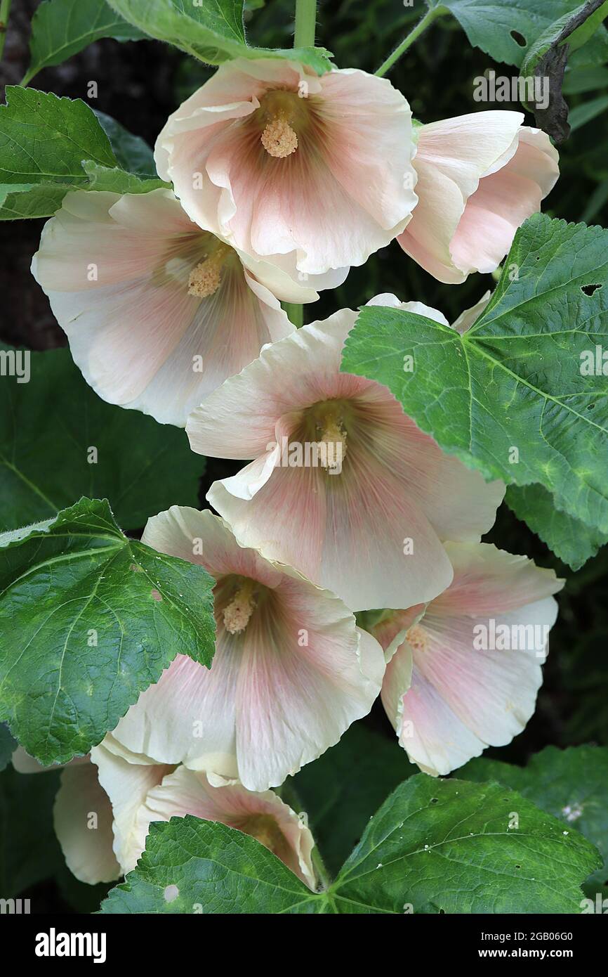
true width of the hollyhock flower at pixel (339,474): 10.5 cm
